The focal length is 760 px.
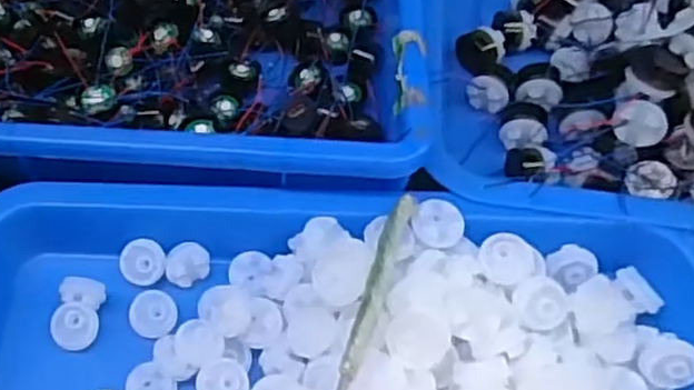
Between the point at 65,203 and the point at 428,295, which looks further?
the point at 65,203

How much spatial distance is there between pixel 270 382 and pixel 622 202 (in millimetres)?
168

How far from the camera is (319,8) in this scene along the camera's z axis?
1.387 ft

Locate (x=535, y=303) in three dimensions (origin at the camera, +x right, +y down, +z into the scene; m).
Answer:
(0.072, 0.042, 0.326)

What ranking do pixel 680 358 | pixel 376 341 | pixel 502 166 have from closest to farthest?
pixel 376 341 < pixel 680 358 < pixel 502 166

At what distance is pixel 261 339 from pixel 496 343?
0.091 m

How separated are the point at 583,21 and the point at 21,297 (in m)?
0.313

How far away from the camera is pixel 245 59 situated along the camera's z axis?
401 mm

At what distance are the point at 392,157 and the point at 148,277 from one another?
121 mm

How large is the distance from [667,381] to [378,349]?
11.6cm

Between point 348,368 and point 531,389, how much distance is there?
0.220 ft

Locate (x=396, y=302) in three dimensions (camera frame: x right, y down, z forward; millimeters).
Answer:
(18, 42, 312)

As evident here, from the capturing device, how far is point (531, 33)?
41.8cm

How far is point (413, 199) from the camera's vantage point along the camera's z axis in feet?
1.119

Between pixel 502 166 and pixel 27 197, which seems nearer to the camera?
pixel 27 197

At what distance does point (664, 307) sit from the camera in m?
0.353

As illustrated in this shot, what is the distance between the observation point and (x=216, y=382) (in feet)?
1.009

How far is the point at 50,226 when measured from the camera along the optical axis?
34.7cm

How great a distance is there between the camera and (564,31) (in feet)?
1.383

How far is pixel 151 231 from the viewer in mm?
376

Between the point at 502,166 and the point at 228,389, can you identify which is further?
the point at 502,166

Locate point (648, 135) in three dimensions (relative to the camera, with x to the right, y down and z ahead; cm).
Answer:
(12.7, -2.7, 36.1)

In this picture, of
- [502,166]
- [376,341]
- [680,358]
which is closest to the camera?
[376,341]
